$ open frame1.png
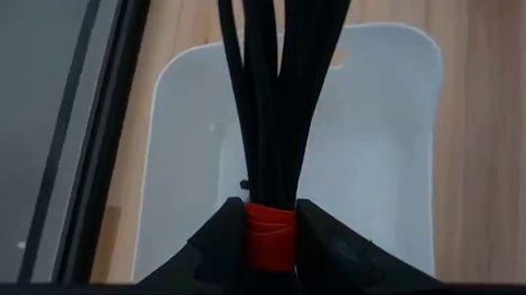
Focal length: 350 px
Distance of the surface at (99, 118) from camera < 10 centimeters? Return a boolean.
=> false
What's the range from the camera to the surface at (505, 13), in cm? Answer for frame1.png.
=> 22.6 centimeters
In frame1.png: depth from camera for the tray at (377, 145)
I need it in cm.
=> 22.3 centimeters
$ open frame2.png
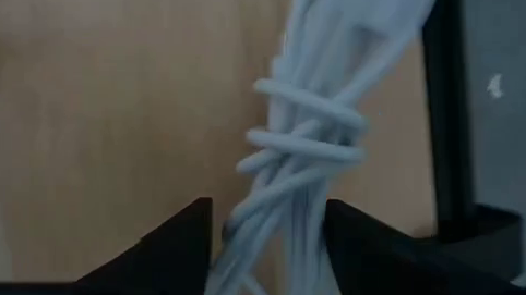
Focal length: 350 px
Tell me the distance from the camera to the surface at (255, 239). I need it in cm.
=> 10.8 centimeters
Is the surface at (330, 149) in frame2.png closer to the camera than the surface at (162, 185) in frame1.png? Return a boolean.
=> true
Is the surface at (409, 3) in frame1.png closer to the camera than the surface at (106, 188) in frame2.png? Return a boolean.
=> false
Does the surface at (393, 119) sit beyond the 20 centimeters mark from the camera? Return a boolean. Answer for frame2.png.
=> false
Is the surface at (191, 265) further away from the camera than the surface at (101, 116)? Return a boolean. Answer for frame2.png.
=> false
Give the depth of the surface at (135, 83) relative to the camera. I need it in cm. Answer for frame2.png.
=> 12.3 centimeters
